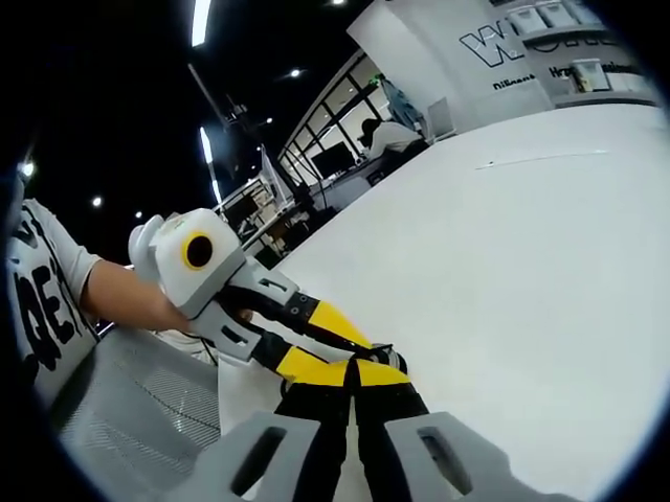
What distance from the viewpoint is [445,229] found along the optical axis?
0.258 meters

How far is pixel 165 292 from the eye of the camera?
0.393 ft

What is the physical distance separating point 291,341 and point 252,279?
116 mm

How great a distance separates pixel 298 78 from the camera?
9.383ft

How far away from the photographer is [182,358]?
0.877 feet

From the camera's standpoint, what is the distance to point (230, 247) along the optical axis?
16.1cm

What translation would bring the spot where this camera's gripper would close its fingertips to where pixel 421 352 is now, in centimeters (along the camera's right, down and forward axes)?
(4.9, 0.6, 1.5)

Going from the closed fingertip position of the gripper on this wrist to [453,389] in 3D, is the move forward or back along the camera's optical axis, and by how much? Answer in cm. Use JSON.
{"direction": "back", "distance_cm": 2.3}

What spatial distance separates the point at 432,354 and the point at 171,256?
0.191m

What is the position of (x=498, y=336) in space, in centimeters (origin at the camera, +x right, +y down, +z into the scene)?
(9.7, 5.0, 11.0)

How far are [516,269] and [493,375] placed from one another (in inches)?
3.60

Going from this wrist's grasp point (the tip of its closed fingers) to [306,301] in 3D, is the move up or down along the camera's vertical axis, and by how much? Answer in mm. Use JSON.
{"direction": "up", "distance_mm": 29}

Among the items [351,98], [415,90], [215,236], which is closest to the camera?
[215,236]

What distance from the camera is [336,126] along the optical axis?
3.795 meters

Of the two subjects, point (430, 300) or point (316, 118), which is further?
point (316, 118)

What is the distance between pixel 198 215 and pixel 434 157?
749mm

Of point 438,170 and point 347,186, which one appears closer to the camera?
point 438,170

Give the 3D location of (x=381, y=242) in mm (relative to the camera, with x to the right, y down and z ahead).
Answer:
(55, -24, 344)

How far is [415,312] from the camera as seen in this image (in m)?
0.179

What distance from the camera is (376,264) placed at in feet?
0.956

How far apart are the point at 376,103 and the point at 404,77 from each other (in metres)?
1.384

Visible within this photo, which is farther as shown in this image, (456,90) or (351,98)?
(351,98)

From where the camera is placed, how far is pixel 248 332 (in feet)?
0.468

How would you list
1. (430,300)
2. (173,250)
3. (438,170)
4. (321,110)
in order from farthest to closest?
(321,110) > (438,170) > (430,300) > (173,250)

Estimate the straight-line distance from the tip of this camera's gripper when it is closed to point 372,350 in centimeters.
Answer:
2.1

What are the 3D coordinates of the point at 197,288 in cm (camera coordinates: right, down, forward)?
(-10.9, 2.2, 13.5)

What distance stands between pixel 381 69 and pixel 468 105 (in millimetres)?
1086
